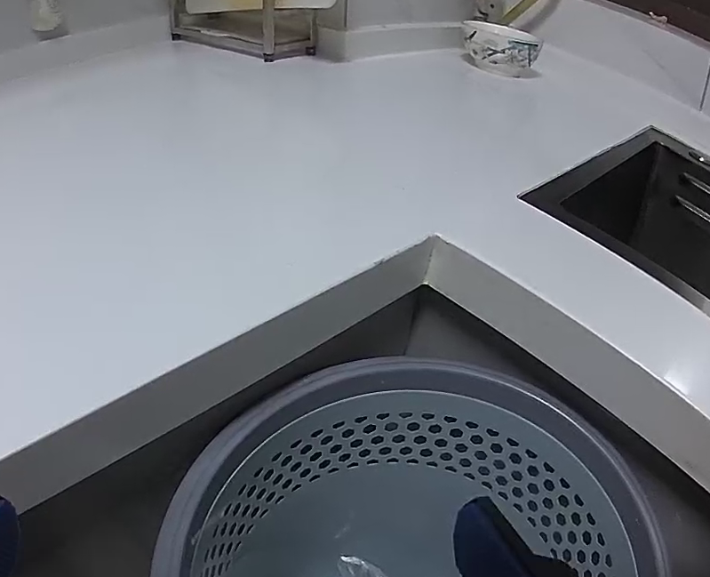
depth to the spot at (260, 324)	23.8 cm
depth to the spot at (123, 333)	22.1 cm
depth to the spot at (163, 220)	30.0 cm
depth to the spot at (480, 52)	68.6 cm
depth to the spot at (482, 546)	9.8 cm
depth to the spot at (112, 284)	24.7 cm
